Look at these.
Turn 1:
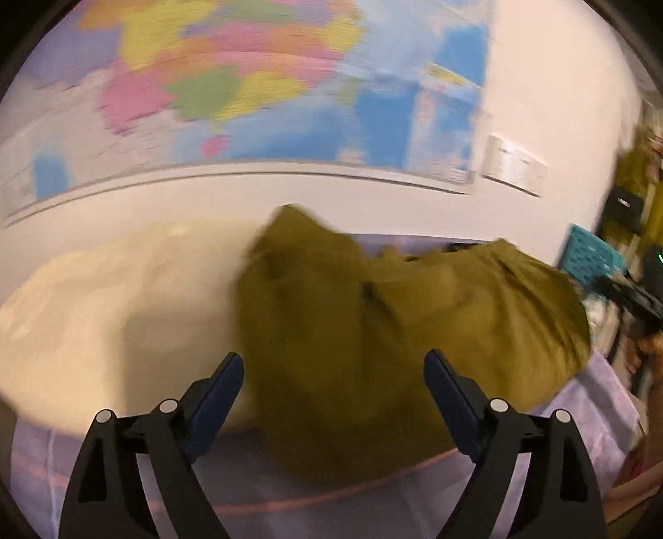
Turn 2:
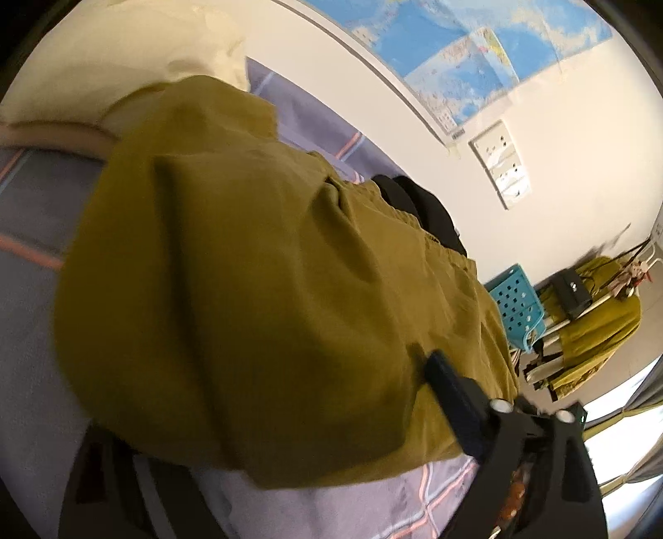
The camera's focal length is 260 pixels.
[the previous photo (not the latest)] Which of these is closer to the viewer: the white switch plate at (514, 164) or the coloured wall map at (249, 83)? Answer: coloured wall map
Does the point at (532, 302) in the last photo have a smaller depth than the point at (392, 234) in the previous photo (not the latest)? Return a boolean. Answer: False
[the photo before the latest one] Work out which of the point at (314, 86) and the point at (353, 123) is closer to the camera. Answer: point at (314, 86)
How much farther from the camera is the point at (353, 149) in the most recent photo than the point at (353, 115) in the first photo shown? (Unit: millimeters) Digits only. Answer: 79
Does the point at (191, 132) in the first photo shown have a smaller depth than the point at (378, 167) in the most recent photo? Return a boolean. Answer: True
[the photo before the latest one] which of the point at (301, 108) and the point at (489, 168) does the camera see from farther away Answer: point at (489, 168)
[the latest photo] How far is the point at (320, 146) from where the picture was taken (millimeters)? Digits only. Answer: 333
